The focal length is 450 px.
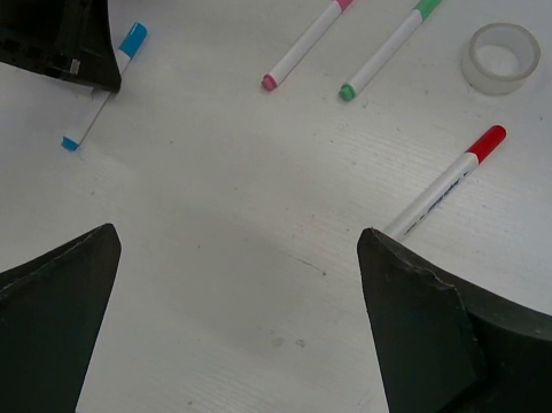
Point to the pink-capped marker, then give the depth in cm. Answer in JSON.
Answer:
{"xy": [311, 32], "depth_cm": 35.4}

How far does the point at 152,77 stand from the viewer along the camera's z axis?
0.364m

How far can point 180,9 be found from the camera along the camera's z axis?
38.1 cm

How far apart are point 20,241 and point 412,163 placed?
0.982ft

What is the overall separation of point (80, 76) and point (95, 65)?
0.56 inches

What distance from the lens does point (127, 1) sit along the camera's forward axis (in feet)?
1.275

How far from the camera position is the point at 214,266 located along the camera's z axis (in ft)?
1.040

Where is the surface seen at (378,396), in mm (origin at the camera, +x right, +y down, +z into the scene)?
(63, 118, 287)

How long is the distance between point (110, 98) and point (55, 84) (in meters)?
0.054

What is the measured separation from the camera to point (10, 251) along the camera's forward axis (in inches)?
13.07

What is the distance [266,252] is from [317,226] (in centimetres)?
4.0

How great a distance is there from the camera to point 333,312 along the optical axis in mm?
302

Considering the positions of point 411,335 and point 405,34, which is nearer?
point 411,335

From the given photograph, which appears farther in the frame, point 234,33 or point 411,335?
point 234,33

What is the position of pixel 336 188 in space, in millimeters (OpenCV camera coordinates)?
(43, -13, 326)

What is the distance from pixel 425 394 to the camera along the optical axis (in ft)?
0.318

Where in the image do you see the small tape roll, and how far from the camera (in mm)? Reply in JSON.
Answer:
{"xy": [500, 56], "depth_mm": 343}

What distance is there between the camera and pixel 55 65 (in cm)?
29.5
